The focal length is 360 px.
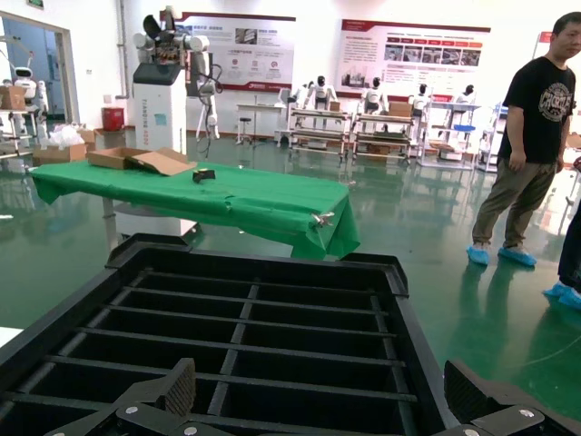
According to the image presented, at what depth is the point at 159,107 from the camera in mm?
2254

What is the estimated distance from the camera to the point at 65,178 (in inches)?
51.59

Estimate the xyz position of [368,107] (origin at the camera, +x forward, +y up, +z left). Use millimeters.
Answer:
(5776, 1829, -1229)

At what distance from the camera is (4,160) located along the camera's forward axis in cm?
439.9

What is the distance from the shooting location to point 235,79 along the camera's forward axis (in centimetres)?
611.6

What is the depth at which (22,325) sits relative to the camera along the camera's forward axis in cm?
159.5

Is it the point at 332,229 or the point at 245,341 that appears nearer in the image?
the point at 245,341

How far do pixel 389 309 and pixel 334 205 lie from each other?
2.573 ft

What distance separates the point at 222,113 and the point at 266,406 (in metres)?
6.472

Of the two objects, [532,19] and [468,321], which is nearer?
[468,321]

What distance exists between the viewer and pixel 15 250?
7.509 ft

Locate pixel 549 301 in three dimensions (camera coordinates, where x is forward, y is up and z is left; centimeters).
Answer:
(207.9, -47.9, -152.1)

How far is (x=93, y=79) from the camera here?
585.4 cm

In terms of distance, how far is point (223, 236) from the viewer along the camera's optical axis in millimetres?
2714

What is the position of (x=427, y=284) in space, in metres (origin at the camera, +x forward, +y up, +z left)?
(2.165, -0.394, -0.821)

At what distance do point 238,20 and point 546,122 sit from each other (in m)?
5.299

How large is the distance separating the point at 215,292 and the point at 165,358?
0.380 feet

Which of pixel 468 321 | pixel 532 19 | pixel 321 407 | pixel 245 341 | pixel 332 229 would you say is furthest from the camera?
pixel 532 19

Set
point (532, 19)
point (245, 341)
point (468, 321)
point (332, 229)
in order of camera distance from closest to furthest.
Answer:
point (245, 341) → point (332, 229) → point (468, 321) → point (532, 19)

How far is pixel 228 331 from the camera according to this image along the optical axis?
35.5cm

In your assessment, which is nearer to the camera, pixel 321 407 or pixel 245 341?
pixel 321 407

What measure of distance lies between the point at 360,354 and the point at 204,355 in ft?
0.499

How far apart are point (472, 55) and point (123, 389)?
6467mm
